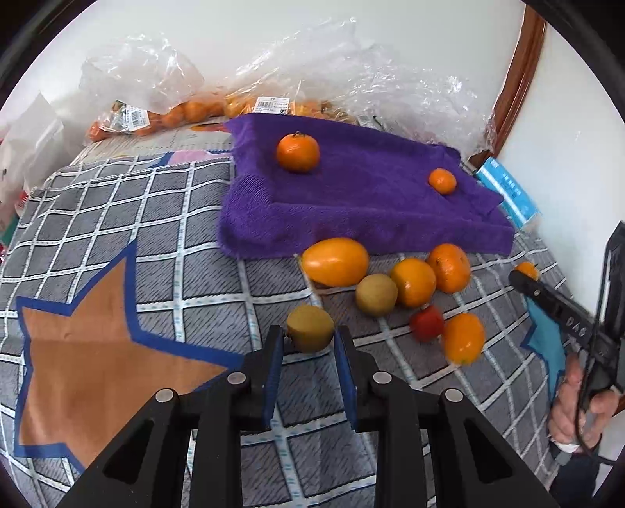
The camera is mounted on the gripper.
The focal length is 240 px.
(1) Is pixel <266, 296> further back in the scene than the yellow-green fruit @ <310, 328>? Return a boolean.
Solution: true
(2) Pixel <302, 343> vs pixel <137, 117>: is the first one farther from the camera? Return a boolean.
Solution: false
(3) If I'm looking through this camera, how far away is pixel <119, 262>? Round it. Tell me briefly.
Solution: Pixel <119, 262> sits about 13cm away.
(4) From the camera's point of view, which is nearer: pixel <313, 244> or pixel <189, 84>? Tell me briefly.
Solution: Closer: pixel <313, 244>
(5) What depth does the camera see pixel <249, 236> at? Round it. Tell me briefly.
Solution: About 14cm from the camera.
